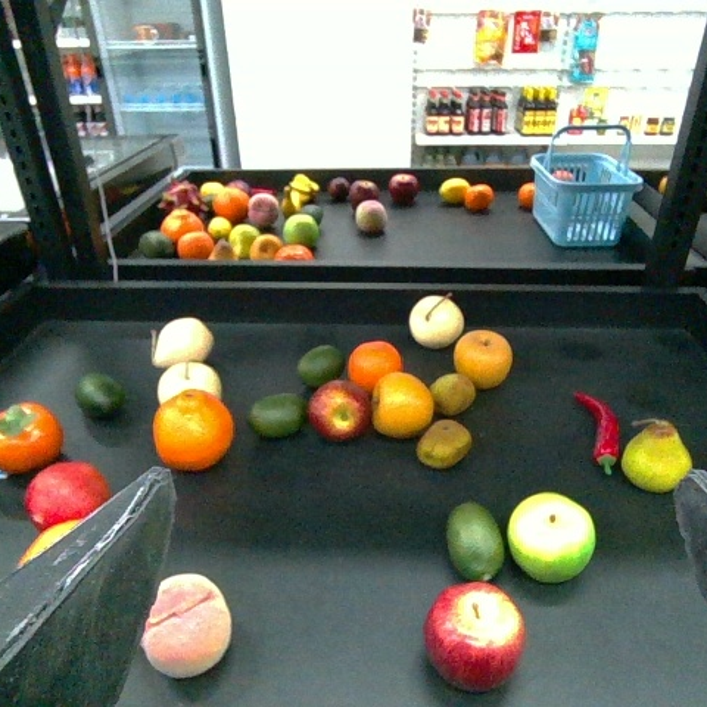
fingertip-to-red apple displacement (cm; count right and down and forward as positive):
(7.2, 35.2, 21.6)
